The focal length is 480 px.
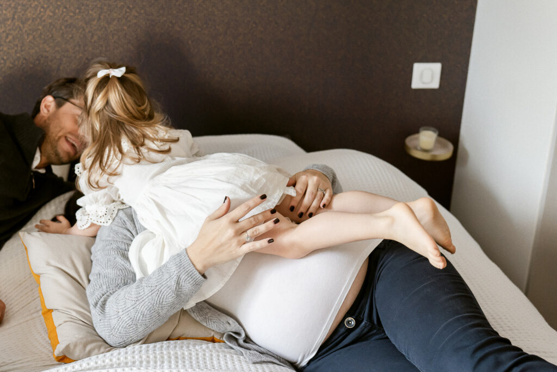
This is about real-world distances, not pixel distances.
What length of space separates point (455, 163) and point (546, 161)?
0.69 m

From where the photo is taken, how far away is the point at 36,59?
179cm

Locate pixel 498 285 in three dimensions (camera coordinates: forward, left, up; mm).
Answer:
(1329, -614, -276)

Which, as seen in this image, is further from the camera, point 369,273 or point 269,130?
point 269,130

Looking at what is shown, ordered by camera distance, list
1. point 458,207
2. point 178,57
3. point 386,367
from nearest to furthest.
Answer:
point 386,367 → point 178,57 → point 458,207

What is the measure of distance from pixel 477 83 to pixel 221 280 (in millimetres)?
1476

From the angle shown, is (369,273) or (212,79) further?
(212,79)

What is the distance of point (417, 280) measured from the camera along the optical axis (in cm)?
106

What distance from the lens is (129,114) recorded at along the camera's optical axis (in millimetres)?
1322

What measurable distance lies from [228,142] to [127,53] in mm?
521

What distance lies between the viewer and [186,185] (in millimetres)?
1229

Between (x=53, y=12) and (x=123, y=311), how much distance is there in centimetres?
122

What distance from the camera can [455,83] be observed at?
2115 mm

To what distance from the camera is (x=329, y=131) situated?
2.15 meters

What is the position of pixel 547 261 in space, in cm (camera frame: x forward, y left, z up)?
(168, -95, -27)

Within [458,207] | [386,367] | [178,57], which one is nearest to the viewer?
[386,367]

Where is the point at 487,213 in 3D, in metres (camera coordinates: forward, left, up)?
(2.00, -0.88, -0.12)

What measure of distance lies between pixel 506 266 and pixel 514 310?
27.7 inches

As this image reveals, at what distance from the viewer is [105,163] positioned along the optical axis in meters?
1.31

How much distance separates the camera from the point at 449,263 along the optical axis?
1.15 meters

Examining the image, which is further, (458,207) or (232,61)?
(458,207)

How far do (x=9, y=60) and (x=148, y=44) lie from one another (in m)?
0.51

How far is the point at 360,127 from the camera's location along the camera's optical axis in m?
2.16
